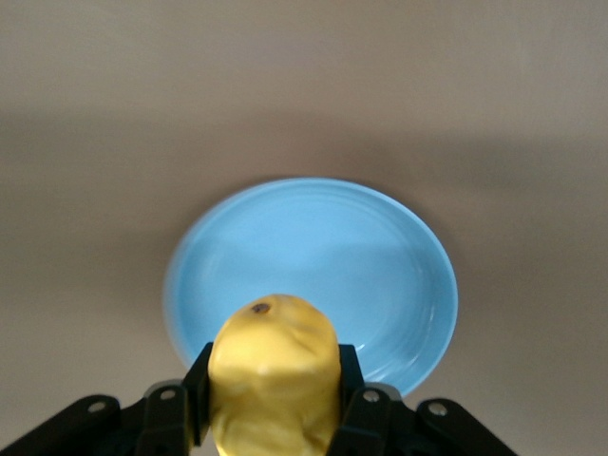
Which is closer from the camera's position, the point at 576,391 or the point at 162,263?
the point at 162,263

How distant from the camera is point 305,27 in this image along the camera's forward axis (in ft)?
0.673

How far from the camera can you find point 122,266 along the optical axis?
260mm

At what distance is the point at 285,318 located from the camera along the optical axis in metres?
0.128

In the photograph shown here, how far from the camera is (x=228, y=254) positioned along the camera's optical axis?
9.82 inches

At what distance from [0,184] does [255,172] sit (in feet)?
0.557

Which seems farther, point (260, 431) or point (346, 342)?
point (346, 342)

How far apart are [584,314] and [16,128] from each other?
15.92 inches

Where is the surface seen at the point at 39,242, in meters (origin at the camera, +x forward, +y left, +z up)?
(0.255, 0.187, -0.009)

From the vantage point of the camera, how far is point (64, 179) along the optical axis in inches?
9.39

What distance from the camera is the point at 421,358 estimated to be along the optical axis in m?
0.262

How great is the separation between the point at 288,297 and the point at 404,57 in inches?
6.15

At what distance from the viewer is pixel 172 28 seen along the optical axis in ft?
0.677

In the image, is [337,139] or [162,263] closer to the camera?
[337,139]

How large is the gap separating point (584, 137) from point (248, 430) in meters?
0.248

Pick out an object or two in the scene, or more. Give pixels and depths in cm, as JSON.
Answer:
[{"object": "blue plate", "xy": [380, 275], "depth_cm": 25.3}, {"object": "potato", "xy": [273, 374], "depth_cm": 11.4}]

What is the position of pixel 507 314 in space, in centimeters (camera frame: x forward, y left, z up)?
(26.6, -14.7, -6.2)

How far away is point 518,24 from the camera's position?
20.2cm
